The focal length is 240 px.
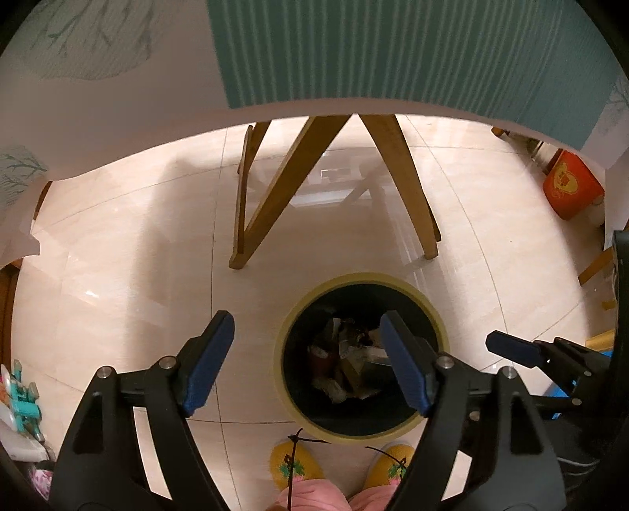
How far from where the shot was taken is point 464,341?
0.488 meters

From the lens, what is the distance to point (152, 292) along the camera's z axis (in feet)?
1.886

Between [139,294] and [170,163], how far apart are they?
526 millimetres

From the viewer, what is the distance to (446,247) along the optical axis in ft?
1.956

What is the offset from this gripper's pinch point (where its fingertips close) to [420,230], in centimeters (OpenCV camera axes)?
(20.0, -6.6, 26.8)

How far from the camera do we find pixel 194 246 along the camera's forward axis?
0.631 m

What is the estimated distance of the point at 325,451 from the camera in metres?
0.395

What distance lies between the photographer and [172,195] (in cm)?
72.1

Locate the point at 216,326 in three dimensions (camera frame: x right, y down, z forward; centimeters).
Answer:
(-4.1, 3.5, 9.8)

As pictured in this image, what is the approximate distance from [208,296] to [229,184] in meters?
0.357

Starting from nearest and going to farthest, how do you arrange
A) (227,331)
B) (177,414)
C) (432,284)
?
(177,414) → (227,331) → (432,284)

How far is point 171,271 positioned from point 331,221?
47.0 cm

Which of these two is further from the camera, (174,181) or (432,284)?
(174,181)

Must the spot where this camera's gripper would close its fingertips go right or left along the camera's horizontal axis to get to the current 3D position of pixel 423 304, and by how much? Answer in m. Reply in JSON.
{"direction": "right", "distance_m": 0.153}

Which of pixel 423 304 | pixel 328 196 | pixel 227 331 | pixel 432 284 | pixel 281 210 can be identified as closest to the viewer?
pixel 227 331

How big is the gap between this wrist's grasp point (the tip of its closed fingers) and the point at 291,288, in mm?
445

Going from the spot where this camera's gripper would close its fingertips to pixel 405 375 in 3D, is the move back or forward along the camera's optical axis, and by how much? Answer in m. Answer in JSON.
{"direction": "back", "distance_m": 0.050}

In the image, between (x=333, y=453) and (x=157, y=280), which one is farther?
(x=157, y=280)

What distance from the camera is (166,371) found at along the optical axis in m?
0.066

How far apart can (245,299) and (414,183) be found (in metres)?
0.453

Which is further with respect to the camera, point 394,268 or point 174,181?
point 174,181

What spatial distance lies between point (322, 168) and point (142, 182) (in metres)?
0.703

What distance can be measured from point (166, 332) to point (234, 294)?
0.735ft

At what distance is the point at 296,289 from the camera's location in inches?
22.35

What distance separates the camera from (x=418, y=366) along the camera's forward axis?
0.237 ft

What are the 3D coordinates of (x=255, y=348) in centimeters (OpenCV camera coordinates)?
(-12.3, 23.1, 51.3)

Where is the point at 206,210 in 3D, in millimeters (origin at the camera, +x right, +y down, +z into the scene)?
(-313, -115, 682)
